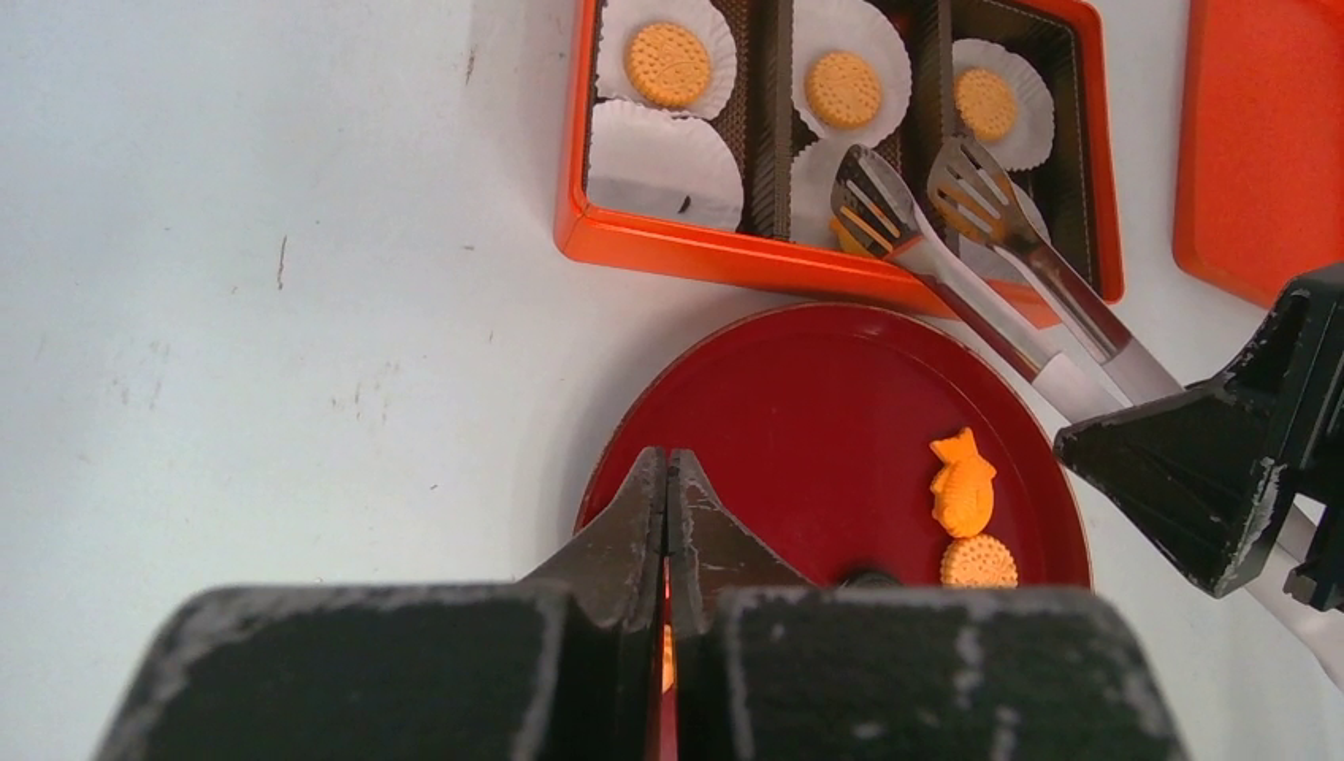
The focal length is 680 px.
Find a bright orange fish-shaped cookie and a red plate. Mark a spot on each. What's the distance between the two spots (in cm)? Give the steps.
Bright orange fish-shaped cookie: at (964, 490), depth ≈ 37.9 cm
Red plate: at (809, 400), depth ≈ 37.6 cm
Difference across the image ≈ 10.1 cm
Depth difference = 37.9 - 37.6 = 0.3 cm
Distance = sqrt(difference across the image^2 + depth difference^2) = sqrt(10.1^2 + 0.3^2) = 10.1 cm
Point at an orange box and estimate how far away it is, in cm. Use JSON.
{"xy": [1048, 30], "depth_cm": 43.2}
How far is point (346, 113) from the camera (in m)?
0.332
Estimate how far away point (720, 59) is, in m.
0.386
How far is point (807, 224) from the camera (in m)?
0.391
